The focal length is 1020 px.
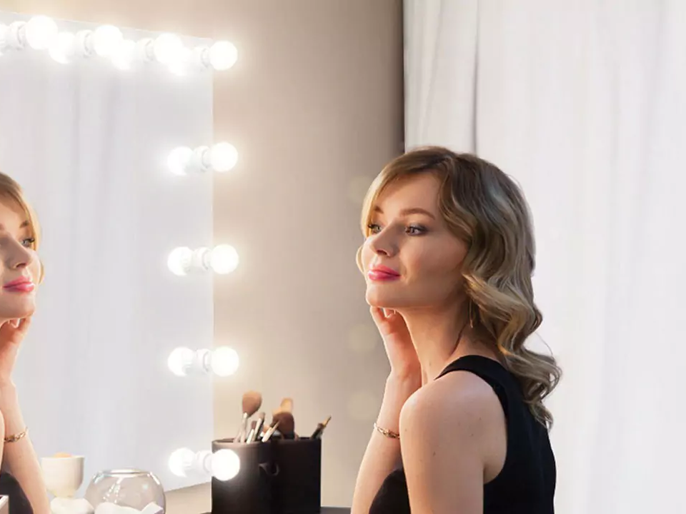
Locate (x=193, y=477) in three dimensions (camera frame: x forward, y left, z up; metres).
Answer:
(1.78, 0.26, -0.39)

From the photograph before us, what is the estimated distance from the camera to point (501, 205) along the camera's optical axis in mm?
1577

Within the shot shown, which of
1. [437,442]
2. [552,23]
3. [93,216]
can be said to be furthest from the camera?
[552,23]

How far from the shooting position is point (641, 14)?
6.02 feet

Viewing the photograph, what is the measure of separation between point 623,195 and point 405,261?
46 centimetres

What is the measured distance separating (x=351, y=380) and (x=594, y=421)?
1.69 feet

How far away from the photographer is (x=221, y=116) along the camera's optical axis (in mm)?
1902

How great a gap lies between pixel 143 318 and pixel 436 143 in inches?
30.0

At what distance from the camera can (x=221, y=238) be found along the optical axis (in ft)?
6.26

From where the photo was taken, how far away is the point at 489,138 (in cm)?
208

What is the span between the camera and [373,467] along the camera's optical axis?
175cm

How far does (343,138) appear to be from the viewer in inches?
83.6

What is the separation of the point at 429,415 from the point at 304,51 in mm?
945

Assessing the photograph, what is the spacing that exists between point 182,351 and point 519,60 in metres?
0.87

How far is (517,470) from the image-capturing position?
4.54 ft

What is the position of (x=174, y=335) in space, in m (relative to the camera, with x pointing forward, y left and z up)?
(1.78, 0.30, -0.14)

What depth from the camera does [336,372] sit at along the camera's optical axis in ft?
6.89

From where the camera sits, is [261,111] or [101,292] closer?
[101,292]

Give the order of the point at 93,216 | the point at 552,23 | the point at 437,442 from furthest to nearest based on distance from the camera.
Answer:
the point at 552,23
the point at 93,216
the point at 437,442

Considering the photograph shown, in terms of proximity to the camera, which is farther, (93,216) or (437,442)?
(93,216)

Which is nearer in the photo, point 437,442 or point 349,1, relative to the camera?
point 437,442

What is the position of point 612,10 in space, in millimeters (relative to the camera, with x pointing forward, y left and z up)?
(1871, -491, 451)

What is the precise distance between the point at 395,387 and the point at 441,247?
309mm
